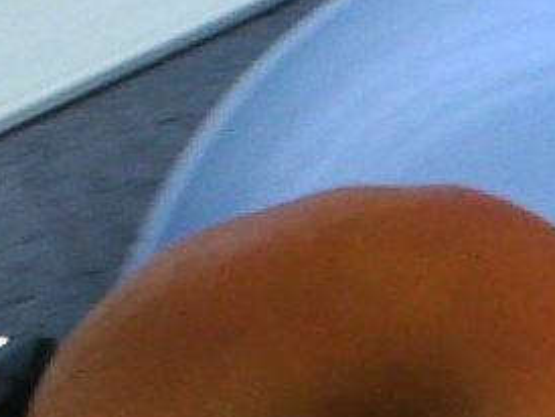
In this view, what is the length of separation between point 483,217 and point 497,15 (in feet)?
0.496

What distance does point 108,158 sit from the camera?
0.240 meters

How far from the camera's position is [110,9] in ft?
0.820

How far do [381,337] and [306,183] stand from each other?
0.142 meters

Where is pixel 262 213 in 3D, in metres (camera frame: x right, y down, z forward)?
(-0.001, 0.001, 0.100)

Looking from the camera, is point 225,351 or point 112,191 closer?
point 225,351

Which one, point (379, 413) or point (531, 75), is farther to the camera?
point (531, 75)

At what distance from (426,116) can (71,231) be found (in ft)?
0.281

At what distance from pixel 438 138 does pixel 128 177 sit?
0.073 meters

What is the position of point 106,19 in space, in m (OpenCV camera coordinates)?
(-0.041, -0.046, 0.248)

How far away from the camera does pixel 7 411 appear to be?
0.321ft

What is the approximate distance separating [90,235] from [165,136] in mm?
29

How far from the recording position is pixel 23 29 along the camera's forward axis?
25.0 centimetres

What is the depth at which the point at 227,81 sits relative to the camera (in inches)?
9.66

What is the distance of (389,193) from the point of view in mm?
97

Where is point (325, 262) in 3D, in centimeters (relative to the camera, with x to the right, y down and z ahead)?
(0.4, 0.5, 8.8)

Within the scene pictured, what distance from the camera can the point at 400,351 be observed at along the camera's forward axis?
8.0cm

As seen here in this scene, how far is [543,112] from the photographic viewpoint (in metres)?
0.234

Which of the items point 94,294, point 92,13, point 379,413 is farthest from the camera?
point 92,13

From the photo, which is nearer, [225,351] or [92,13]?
[225,351]

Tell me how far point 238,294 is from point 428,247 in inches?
0.68

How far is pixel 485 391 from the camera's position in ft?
0.257

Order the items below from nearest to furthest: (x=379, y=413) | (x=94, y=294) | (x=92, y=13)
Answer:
(x=379, y=413), (x=94, y=294), (x=92, y=13)
